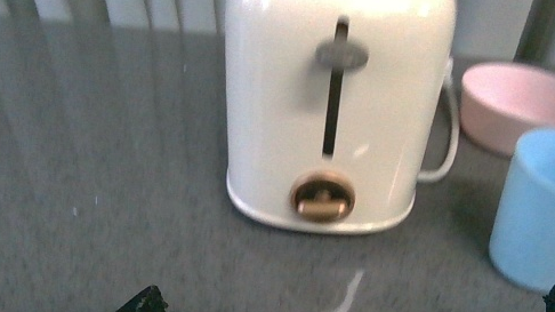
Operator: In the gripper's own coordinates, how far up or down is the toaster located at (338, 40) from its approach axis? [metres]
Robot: Up by 0.026m.
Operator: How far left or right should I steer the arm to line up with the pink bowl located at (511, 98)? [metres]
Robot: Right by 0.202m.
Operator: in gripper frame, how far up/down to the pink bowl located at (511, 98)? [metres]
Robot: Down by 0.077m.
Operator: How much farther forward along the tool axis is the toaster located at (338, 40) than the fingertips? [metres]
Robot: About 0.144m.
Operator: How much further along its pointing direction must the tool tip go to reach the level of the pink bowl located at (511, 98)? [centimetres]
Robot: About 37.7cm.
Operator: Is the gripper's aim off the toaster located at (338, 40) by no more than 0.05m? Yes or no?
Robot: Yes.
